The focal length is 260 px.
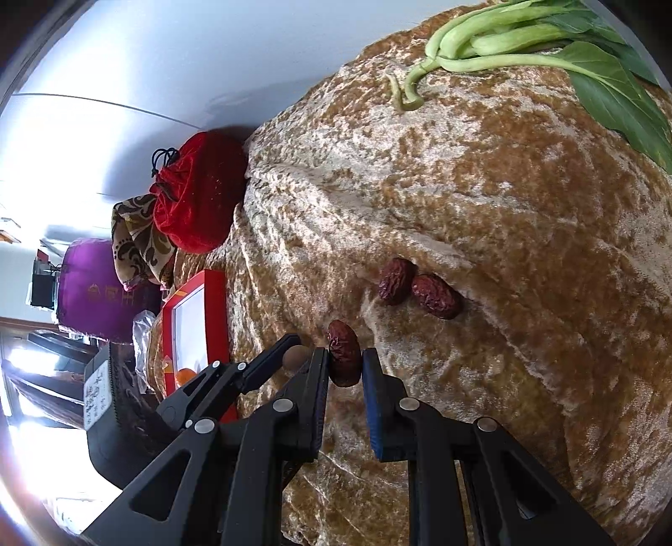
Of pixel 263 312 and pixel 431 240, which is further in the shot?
pixel 263 312

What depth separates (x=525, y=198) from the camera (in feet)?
0.317

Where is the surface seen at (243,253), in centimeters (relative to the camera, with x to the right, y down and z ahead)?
(-9.9, -3.5, 24.4)

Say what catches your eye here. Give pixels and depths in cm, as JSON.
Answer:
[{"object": "wrinkled red date", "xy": [345, 352], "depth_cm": 11.5}]

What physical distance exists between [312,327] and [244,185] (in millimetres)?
207

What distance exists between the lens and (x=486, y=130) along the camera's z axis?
108 millimetres

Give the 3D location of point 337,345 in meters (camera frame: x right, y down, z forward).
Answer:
(-0.003, 0.026, 0.118)

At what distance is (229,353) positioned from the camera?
10.79 inches

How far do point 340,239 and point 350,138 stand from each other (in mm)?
82

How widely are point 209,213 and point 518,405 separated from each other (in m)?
0.328

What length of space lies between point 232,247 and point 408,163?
214mm

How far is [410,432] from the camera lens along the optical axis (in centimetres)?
7.0

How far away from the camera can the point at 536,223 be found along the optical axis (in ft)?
0.296

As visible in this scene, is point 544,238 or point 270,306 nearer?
point 544,238

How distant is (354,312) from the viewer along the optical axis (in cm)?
17.1

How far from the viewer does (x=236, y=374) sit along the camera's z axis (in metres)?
0.169

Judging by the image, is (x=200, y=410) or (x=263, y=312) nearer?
(x=200, y=410)

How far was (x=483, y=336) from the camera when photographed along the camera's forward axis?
11.3cm
